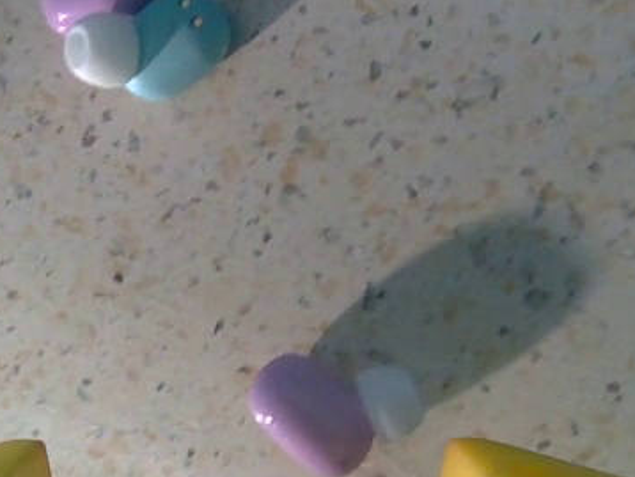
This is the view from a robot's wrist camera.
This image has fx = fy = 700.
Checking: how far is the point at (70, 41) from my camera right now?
About 4.2 inches from the camera.
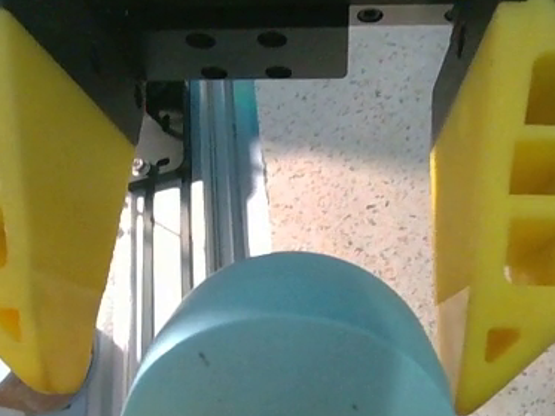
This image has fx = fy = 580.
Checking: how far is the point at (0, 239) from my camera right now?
About 3.9 inches from the camera.
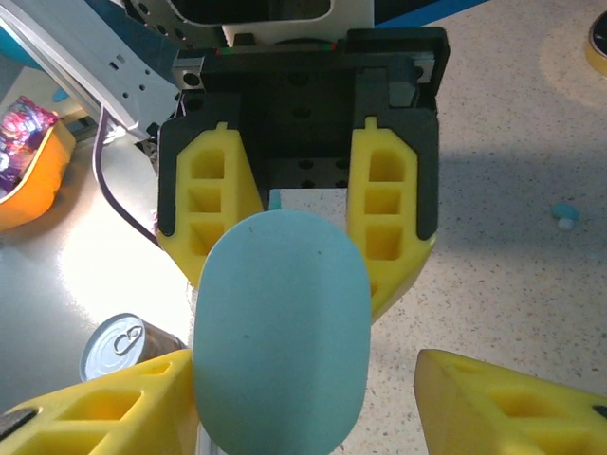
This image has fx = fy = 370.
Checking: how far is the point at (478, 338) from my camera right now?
About 12.5 inches from the camera.
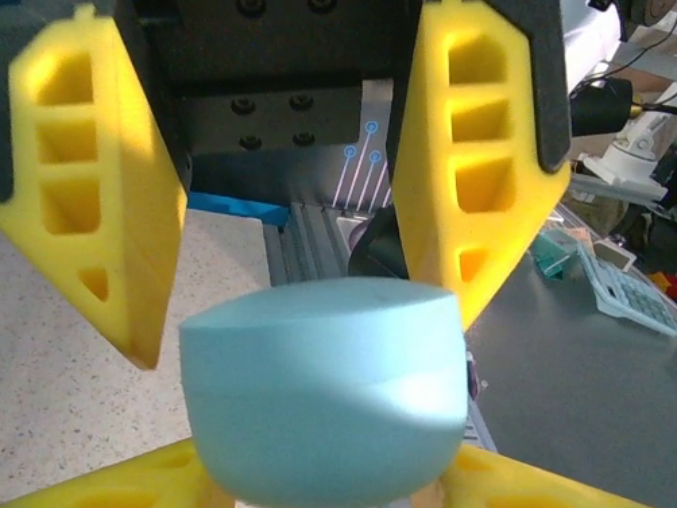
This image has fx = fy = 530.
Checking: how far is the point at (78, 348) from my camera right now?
About 16.0 inches from the camera.
